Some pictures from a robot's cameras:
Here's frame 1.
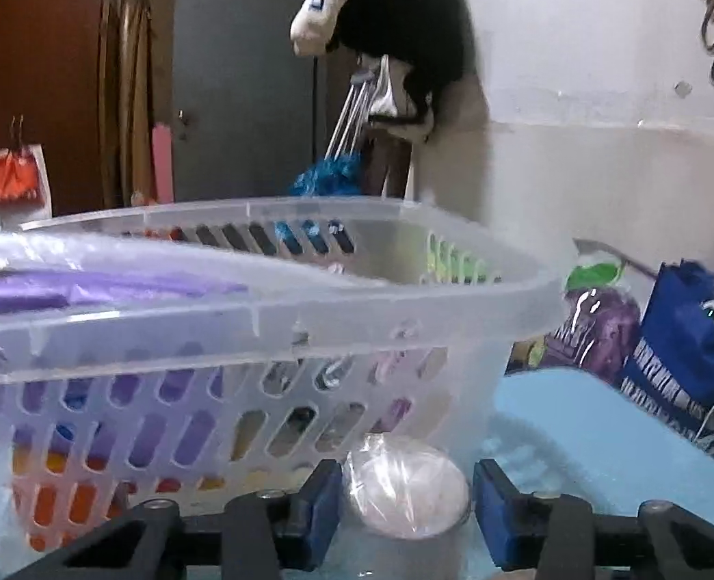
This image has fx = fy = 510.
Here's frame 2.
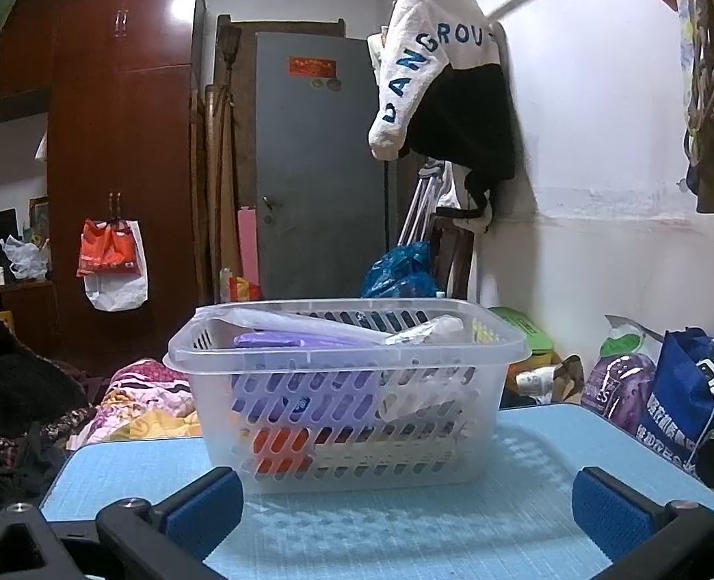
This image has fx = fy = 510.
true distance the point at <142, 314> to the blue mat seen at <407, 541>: 2.4 m.
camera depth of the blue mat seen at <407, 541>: 0.3 m.
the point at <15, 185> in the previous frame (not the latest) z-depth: 1.9 m.
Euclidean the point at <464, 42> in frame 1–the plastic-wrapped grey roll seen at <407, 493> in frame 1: 1.4 m.
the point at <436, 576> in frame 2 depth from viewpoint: 0.3 m.
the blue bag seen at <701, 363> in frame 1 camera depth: 0.5 m.
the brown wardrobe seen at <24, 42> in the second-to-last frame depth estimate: 1.7 m.
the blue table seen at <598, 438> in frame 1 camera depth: 0.3 m.
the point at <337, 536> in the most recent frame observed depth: 0.3 m.
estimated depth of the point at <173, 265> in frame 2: 2.5 m.
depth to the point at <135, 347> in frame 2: 2.5 m.
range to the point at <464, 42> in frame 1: 1.3 m.
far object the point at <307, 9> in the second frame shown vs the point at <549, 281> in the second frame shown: The point at <307, 9> in the second frame shown.
